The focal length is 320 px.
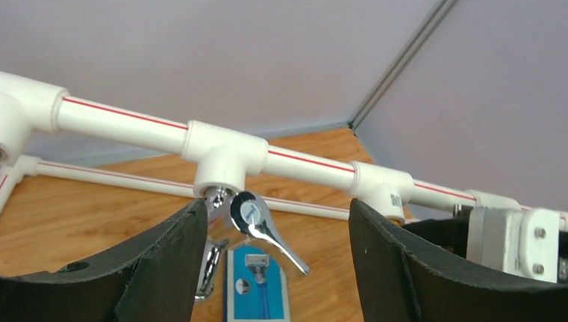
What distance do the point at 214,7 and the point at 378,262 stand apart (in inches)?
20.34

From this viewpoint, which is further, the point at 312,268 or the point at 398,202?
the point at 312,268

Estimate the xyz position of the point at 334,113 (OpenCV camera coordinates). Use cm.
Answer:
(15.2, -14.3, 97.3)

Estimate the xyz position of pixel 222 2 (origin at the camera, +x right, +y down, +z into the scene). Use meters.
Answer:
(-0.098, -0.253, 0.517)

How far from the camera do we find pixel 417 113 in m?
0.890

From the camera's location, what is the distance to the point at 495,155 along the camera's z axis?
29.51 inches

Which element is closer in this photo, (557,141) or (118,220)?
(118,220)

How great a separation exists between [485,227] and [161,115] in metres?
0.594

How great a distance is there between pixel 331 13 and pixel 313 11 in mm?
47

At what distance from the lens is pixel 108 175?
23.48 inches

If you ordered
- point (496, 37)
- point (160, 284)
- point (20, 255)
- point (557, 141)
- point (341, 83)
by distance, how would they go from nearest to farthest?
1. point (160, 284)
2. point (20, 255)
3. point (557, 141)
4. point (496, 37)
5. point (341, 83)

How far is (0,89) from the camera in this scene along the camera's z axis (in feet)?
0.665

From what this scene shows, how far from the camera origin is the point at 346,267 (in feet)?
2.283

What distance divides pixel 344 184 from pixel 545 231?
0.471 feet

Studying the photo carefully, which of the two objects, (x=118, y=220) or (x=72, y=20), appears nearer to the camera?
(x=72, y=20)

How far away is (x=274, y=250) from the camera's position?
20.0 centimetres

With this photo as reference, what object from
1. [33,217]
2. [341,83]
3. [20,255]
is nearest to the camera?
[20,255]

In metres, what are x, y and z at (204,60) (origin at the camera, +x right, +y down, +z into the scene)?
(-0.146, -0.183, 0.588)

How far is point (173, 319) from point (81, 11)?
47.4 cm

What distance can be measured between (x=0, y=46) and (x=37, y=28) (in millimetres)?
53

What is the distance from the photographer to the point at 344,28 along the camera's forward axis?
697 millimetres

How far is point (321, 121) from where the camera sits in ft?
3.198

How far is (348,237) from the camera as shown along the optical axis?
75.3 centimetres
